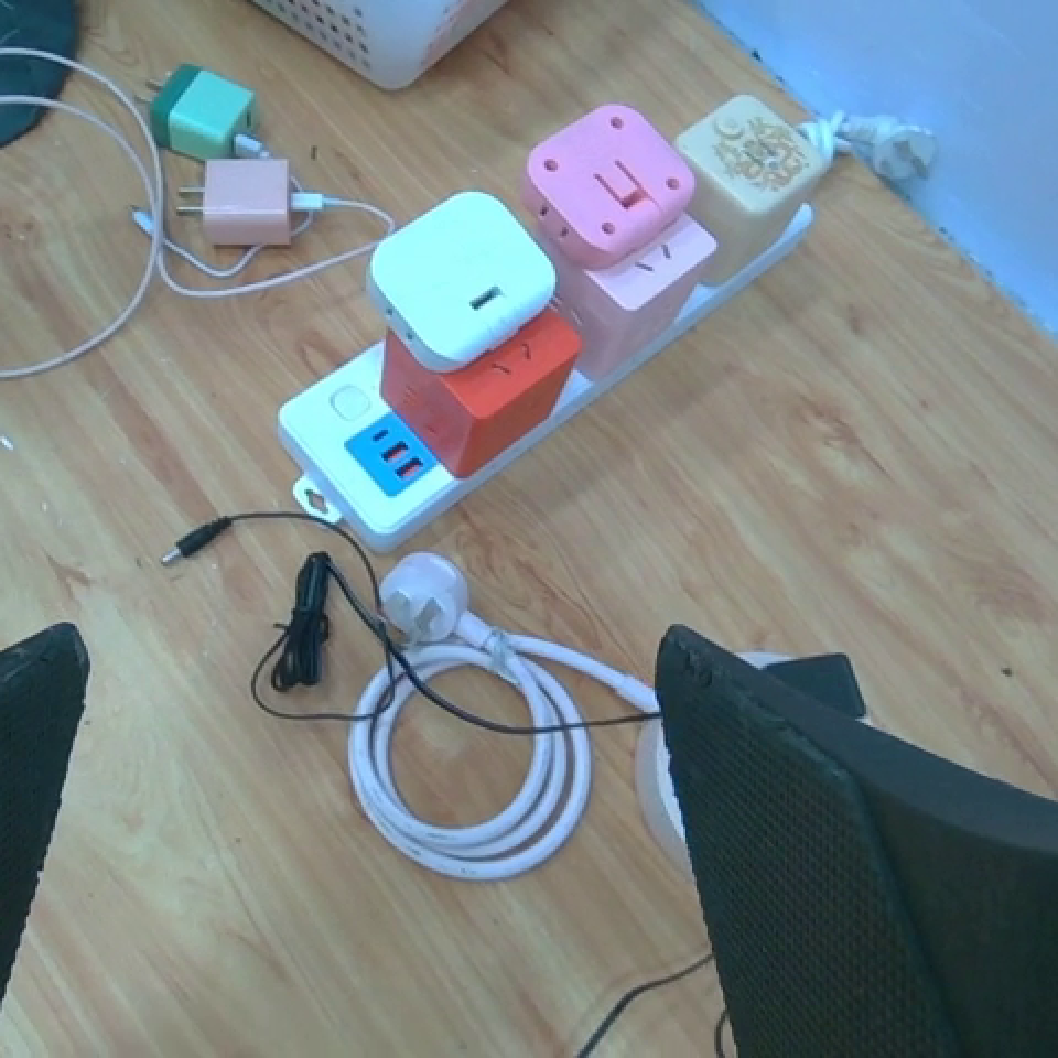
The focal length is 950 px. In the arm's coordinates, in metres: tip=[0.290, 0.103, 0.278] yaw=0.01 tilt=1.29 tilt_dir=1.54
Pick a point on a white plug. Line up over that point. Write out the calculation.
White plug: pixel (424, 585)
Going straight down, the gripper lands at: (306, 833)
Error right in the image ≈ 0.044 m
Error up in the image ≈ 0.098 m
Image right, in the arm's axes = (cos(yaw), sin(yaw)) = (cos(0.01), sin(0.01)) = (1.000, 0.010)
Image up, in the arm's axes = (-sin(yaw), cos(yaw)) = (-0.010, 1.000)
Move = error right × image right + error up × image up = 0.044 × (1.000, 0.010) + 0.098 × (-0.010, 1.000) = (0.043, 0.098) m
Target = tip + move = (0.290, 0.103) + (0.043, 0.098) = (0.333, 0.201) m
Distance to move = √(0.043² + 0.098²) = 0.107 m
Lined up already (within 0.02 m)? 0.107 ≥ 0.02, so no
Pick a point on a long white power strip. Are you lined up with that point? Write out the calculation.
Long white power strip: pixel (340, 424)
Going straight down, the gripper lands at: (306, 833)
Error right in the image ≈ 0.006 m
Error up in the image ≈ 0.173 m
Image right, in the arm's axes = (cos(yaw), sin(yaw)) = (cos(0.01), sin(0.01)) = (1.000, 0.010)
Image up, in the arm's axes = (-sin(yaw), cos(yaw)) = (-0.010, 1.000)
Move = error right × image right + error up × image up = 0.006 × (1.000, 0.010) + 0.173 × (-0.010, 1.000) = (0.004, 0.173) m
Target = tip + move = (0.290, 0.103) + (0.004, 0.173) = (0.294, 0.276) m
Distance to move = √(0.004² + 0.173²) = 0.173 m
Lined up (within 0.02 m)? 0.173 ≥ 0.02, so no
